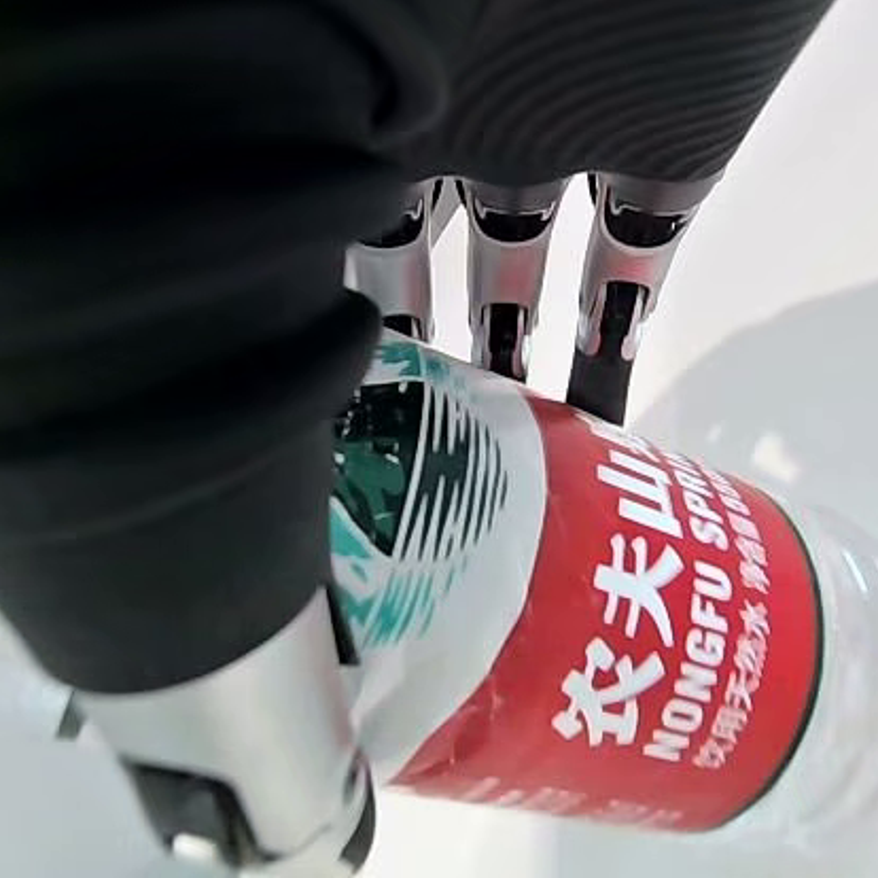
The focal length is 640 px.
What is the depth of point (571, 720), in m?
0.095
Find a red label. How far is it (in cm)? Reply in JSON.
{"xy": [645, 696], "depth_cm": 9.9}
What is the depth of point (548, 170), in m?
0.080
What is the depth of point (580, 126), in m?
0.070
